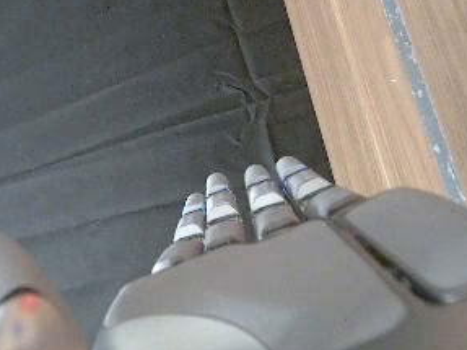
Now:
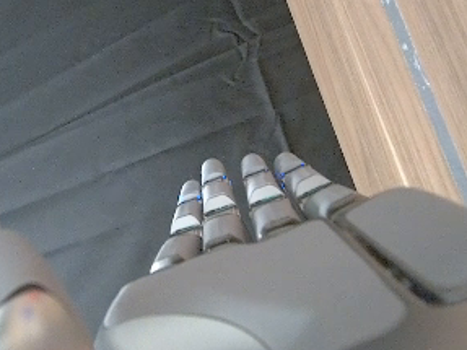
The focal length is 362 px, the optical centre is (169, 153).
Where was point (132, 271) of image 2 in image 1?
hidden
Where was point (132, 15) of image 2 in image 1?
[140, 58]
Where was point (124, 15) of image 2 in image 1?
[131, 57]
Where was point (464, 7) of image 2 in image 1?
out of view
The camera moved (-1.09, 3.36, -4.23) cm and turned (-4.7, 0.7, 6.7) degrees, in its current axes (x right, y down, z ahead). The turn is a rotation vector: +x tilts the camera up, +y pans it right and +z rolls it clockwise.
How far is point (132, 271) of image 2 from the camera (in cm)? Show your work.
Match in image 1: hidden, so can't triangulate
Depth by eye ≈ 59.2 cm
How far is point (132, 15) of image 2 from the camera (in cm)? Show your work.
Match in image 1: (140, 58)
Lens distortion: small, but non-square pixels can throw off triangulation
Depth by eye ≈ 62.9 cm
